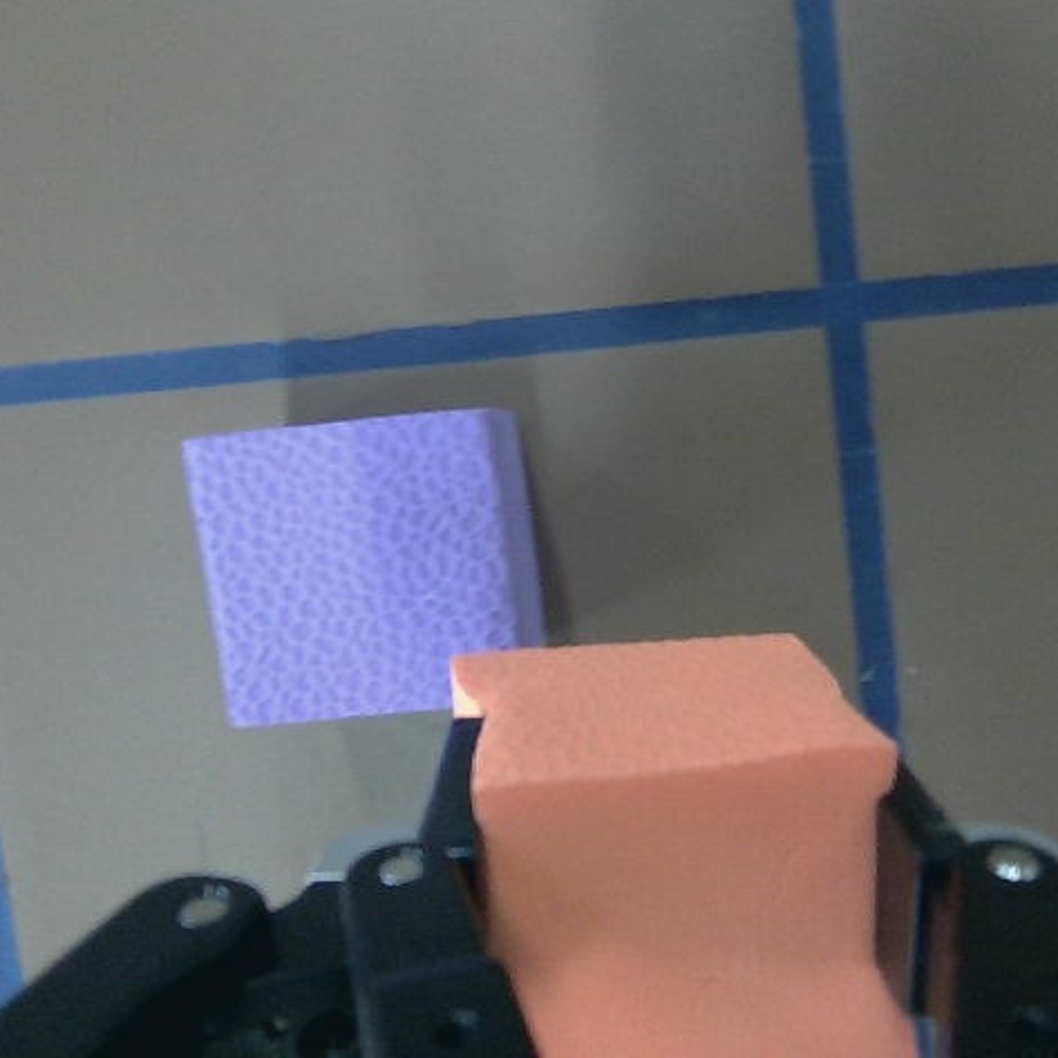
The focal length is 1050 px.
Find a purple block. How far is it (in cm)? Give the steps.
Location: (367, 544)
Edge pixels: (350, 422), (382, 711)
Apparent span = √((382 − 350)² + (711 − 422)²) = 291 px
Physical span ≈ 5.2 cm
Distance from the camera = focal length × physical span ÷ apparent span = 1050 × 5.2 ÷ 291 = 18.8 cm
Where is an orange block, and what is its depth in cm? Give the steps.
Location: (676, 795)
Edge pixels: (484, 869), (872, 842)
Apparent span = √((872 − 484)² + (869 − 842)²) = 389 px
Physical span ≈ 4.6 cm
Distance from the camera = focal length × physical span ÷ apparent span = 1050 × 4.6 ÷ 389 = 12.4 cm
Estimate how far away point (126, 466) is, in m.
0.261
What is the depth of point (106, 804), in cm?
26.9
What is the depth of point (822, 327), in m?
0.255
